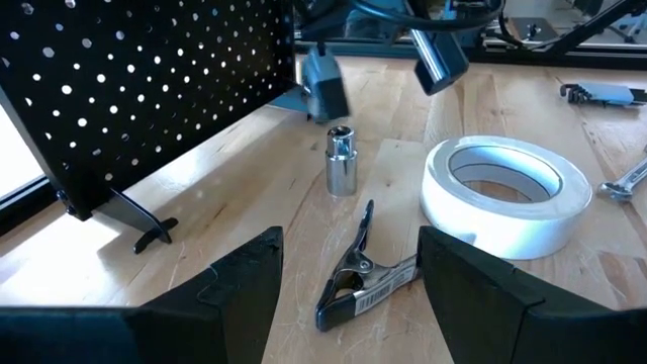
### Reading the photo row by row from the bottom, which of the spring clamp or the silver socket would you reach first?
the spring clamp

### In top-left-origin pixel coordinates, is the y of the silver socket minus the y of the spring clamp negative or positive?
negative

